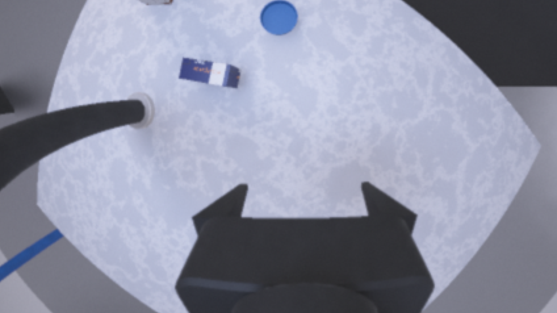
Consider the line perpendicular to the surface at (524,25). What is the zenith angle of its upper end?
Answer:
about 90°
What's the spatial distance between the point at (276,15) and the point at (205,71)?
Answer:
about 19.5cm
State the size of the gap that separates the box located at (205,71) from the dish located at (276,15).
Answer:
about 9.6cm
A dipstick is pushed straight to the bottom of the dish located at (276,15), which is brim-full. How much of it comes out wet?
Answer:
about 1.5cm
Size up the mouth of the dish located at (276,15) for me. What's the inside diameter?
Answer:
about 7.5cm
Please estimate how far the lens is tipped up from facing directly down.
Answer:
about 14°
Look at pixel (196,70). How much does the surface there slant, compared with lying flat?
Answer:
about 0°
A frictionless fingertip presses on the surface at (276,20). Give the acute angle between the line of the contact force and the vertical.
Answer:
about 0°
